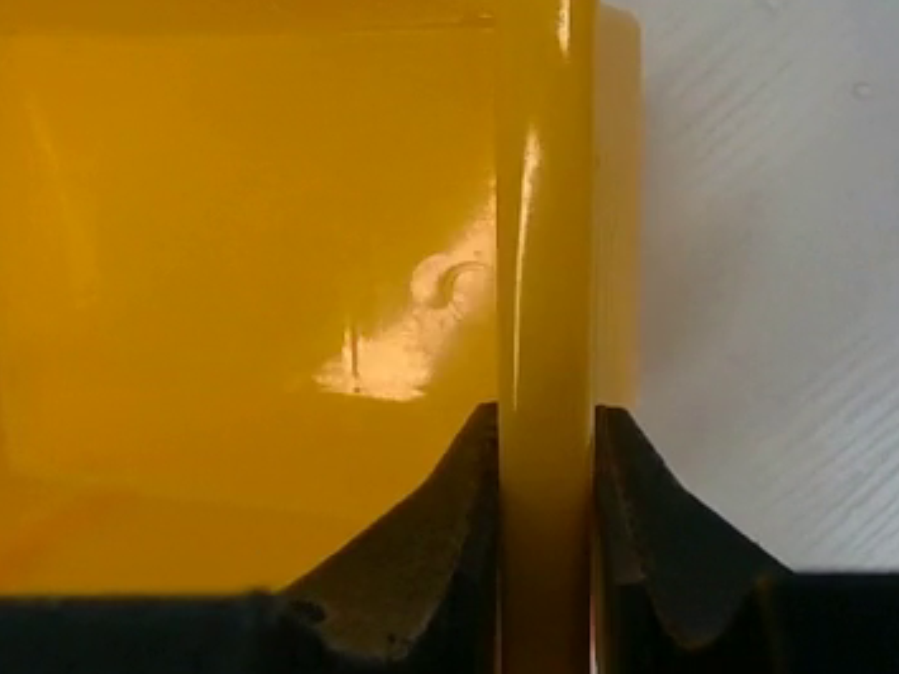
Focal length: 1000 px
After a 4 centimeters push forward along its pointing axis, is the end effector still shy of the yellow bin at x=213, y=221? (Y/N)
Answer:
Y
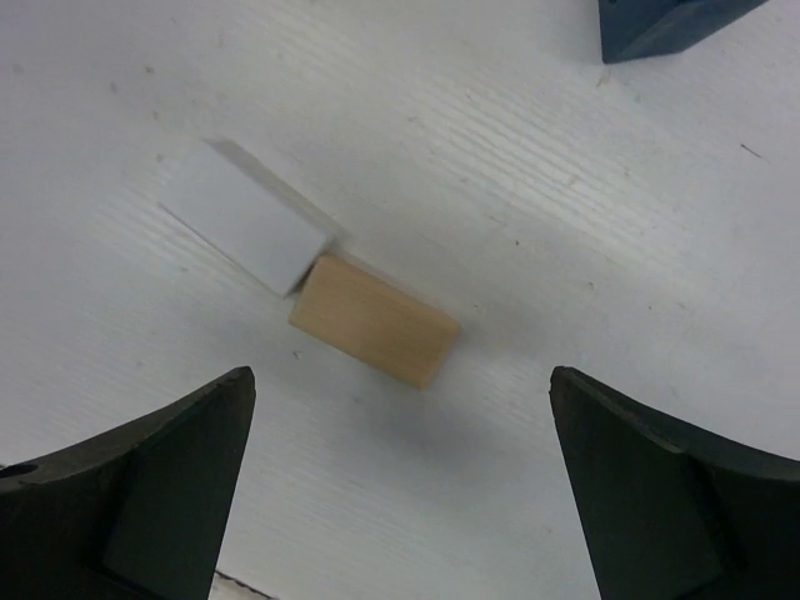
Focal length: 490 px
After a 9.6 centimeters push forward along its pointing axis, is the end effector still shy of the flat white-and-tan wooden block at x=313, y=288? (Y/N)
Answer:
N
